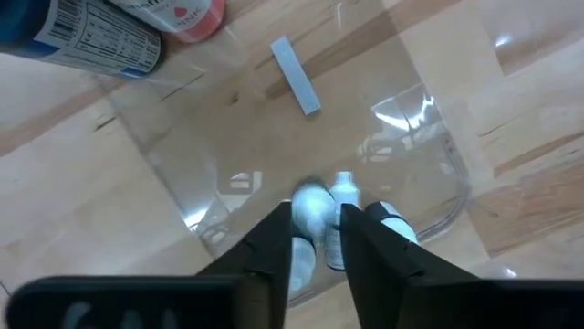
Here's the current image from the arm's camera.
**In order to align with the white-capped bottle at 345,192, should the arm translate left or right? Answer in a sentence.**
For the white-capped bottle at 345,192, it's right.

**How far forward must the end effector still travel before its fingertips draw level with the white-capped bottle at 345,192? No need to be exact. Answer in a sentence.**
I'd say 0.04 meters.

